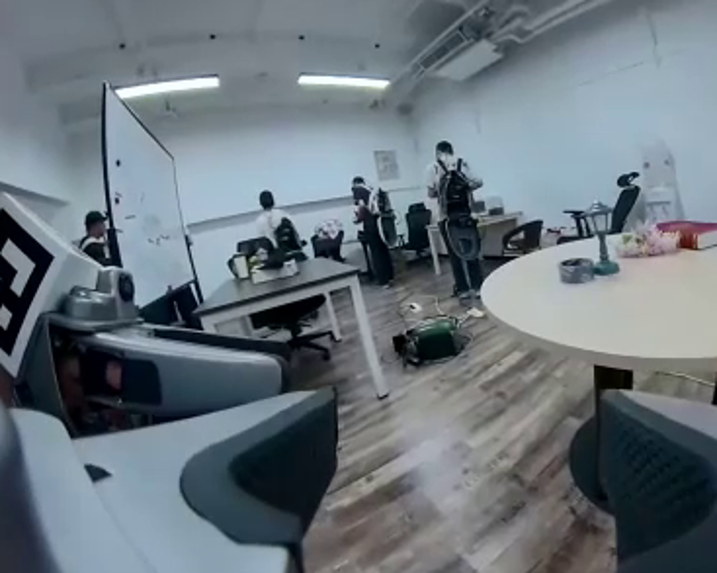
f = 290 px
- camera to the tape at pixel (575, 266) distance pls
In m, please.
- 0.58 metres
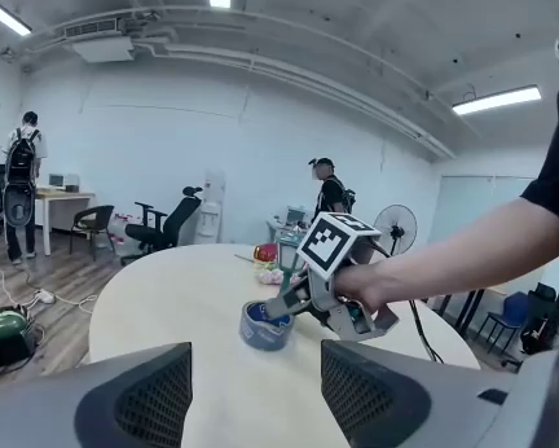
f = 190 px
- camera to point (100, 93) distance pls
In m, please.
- 2.15 metres
